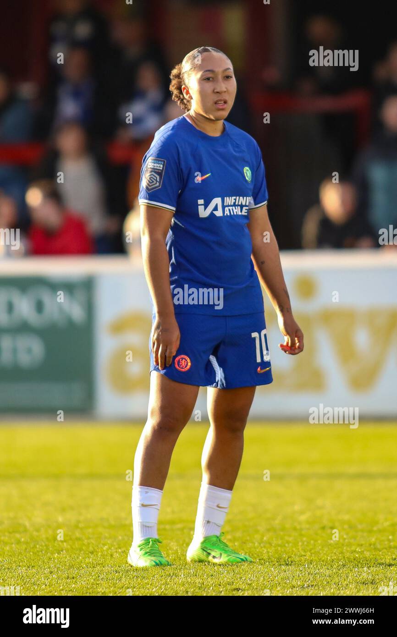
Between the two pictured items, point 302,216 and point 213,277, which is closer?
point 213,277

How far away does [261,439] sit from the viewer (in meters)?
9.10

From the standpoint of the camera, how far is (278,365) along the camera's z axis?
32.6 feet

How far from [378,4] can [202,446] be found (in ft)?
27.8

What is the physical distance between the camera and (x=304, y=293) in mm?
9969

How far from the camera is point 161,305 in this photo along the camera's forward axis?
14.8ft

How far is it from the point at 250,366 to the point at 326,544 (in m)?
1.03

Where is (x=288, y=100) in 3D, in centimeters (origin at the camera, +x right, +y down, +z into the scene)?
(104, -254, 1355)

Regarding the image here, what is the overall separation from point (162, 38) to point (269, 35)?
156 cm

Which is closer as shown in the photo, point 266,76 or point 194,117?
point 194,117

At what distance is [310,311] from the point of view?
9914 millimetres

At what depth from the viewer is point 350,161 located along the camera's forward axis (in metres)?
13.7

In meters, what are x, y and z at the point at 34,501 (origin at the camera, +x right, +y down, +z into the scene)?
(-0.94, 1.04, 6.64)

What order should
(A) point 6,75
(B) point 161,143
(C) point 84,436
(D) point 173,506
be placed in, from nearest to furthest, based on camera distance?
(B) point 161,143, (D) point 173,506, (C) point 84,436, (A) point 6,75

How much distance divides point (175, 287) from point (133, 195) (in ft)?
25.2

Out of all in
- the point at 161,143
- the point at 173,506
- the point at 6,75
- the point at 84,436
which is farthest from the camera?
the point at 6,75

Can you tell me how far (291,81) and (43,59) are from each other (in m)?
3.22

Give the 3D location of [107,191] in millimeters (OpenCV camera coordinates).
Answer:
(-985, -1366, 12570)

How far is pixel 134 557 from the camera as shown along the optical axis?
465cm

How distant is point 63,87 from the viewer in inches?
512

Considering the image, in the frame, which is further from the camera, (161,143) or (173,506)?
(173,506)

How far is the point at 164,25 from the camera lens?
15680 millimetres
